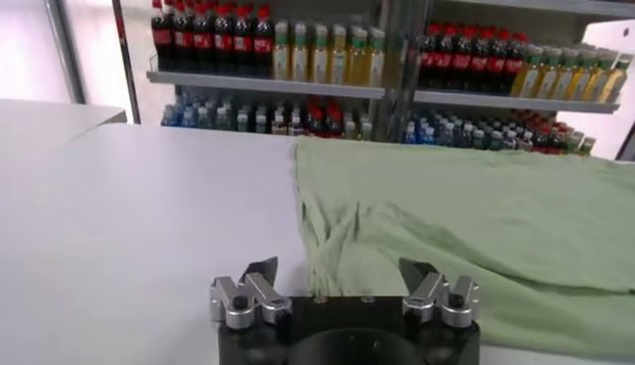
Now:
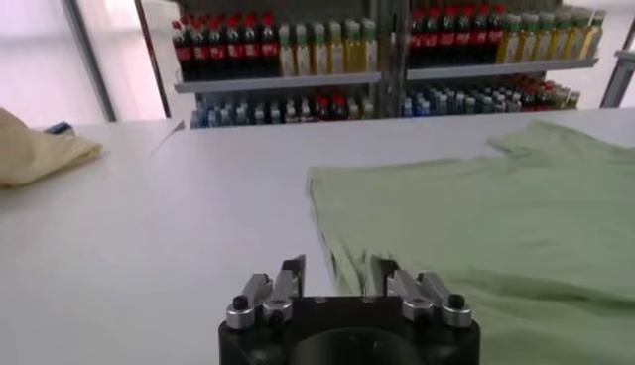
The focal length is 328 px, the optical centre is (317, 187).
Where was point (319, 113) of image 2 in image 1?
[311, 125]
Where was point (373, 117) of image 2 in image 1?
[370, 137]
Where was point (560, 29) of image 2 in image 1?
[582, 68]
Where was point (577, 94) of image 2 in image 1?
[592, 141]
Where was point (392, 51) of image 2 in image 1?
[400, 67]
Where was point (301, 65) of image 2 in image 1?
[296, 69]
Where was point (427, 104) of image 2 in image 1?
[431, 131]
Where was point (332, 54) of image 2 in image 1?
[333, 60]
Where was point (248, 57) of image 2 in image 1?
[237, 51]
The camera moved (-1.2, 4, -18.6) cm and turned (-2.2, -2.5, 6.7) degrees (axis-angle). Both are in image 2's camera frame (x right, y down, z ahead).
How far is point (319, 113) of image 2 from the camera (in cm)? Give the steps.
In image 1: (311, 125)
Lens distortion: small
Without the rotation = (311, 125) rotated by (2.2, 2.5, -6.7) degrees = (317, 112)
Shift in x = 317 - 319 = -2 px, too small to triangulate
Estimated depth ≈ 150.1 cm
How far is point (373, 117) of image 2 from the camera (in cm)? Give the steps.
In image 1: (370, 137)
Lens distortion: small
Without the rotation = (370, 137) rotated by (2.2, 2.5, -6.7) degrees = (378, 117)
Shift in x = 378 - 373 = 5 px, too small to triangulate
Estimated depth ≈ 152.4 cm
